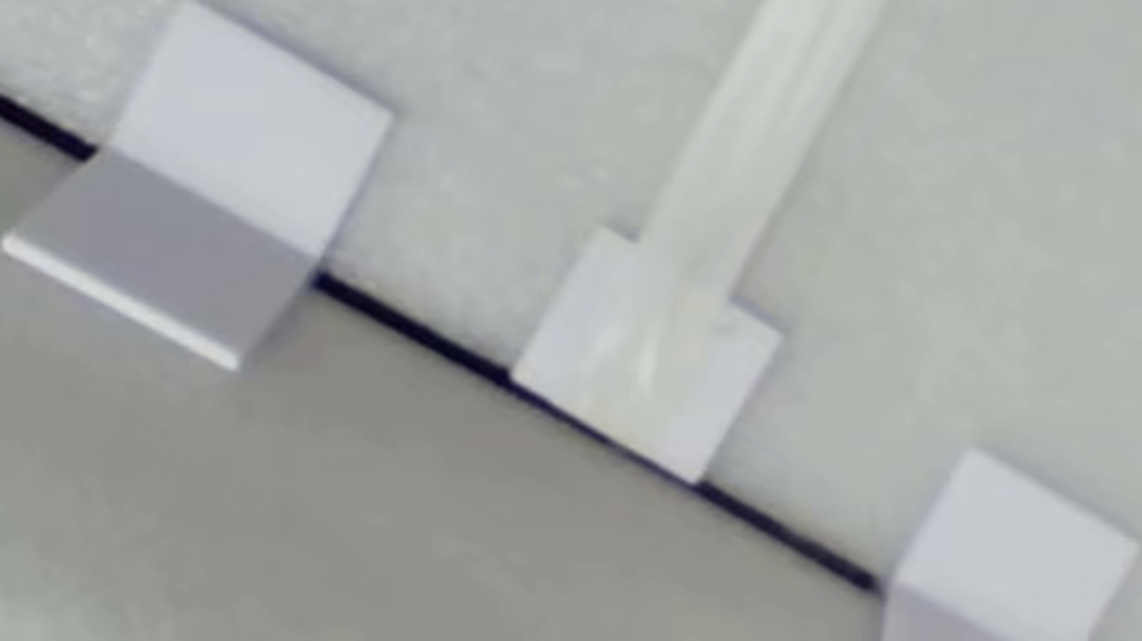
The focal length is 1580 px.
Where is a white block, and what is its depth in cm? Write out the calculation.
Position in the image: (182, 227)
Edges: (126, 314), (281, 47)
Apparent size = √((281 − 126)² + (314 − 47)²) = 309 px
Real size ≈ 9.9 cm
Distance from the camera = focal length × real size / apparent size = 1580 × 9.9 / 309 = 50.6 cm
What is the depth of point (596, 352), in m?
0.536
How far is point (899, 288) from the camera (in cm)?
55.1
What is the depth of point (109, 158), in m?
0.498
